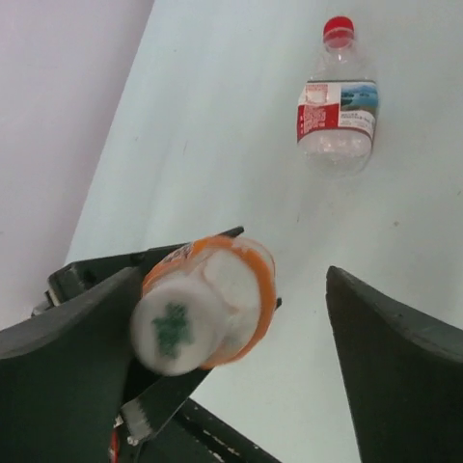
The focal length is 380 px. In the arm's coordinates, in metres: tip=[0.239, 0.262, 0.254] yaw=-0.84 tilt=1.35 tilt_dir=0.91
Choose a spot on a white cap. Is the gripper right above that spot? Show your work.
White cap: pixel (178, 320)
Where the gripper would land: (232, 276)
Gap right in the image ≈ -0.007 m
Gap up in the image ≈ -0.019 m
Image right, in the arm's axes = (cos(yaw), sin(yaw)) = (cos(-0.84), sin(-0.84)) = (0.667, -0.745)
Image up, in the arm's axes = (-sin(yaw), cos(yaw)) = (0.745, 0.667)
Move = gap right · image right + gap up · image up = -0.007 · (0.667, -0.745) + (-0.019) · (0.745, 0.667) = (-0.019, -0.007) m
Target = tip + move = (0.239, 0.262) + (-0.019, -0.007) = (0.220, 0.255) m
Distance to move = √((-0.019)² + (-0.007)²) = 0.02025 m
Lined up (within 0.02 m)? 0.02025 ≥ 0.02, so no
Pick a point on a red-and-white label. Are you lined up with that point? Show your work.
Red-and-white label: pixel (329, 105)
Where the gripper would land: (232, 276)
Gap right in the image ≈ -0.022 m (as if seen from straight overhead; perspective puts the point's pixel right of the landing spot)
Gap up in the image ≈ 0.220 m
Image right, in the arm's axes = (cos(yaw), sin(yaw)) = (cos(-0.84), sin(-0.84)) = (0.667, -0.745)
Image up, in the arm's axes = (-sin(yaw), cos(yaw)) = (0.745, 0.667)
Move = gap right · image right + gap up · image up = -0.022 · (0.667, -0.745) + 0.220 · (0.745, 0.667) = (0.149, 0.163) m
Target = tip + move = (0.239, 0.262) + (0.149, 0.163) = (0.388, 0.425) m
Distance to move = √(0.149² + 0.163²) = 0.221 m
Lined up (within 0.02 m)? 0.221 ≥ 0.02, so no
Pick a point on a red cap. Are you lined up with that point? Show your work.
Red cap: pixel (341, 23)
Where the gripper would land: (232, 276)
Gap right in the image ≈ 0.003 m
Gap up in the image ≈ 0.320 m
Image right, in the arm's axes = (cos(yaw), sin(yaw)) = (cos(-0.84), sin(-0.84)) = (0.667, -0.745)
Image up, in the arm's axes = (-sin(yaw), cos(yaw)) = (0.745, 0.667)
Move = gap right · image right + gap up · image up = 0.003 · (0.667, -0.745) + 0.320 · (0.745, 0.667) = (0.240, 0.211) m
Target = tip + move = (0.239, 0.262) + (0.240, 0.211) = (0.479, 0.473) m
Distance to move = √(0.240² + 0.211²) = 0.320 m
Lined up (within 0.02 m)? 0.320 ≥ 0.02, so no
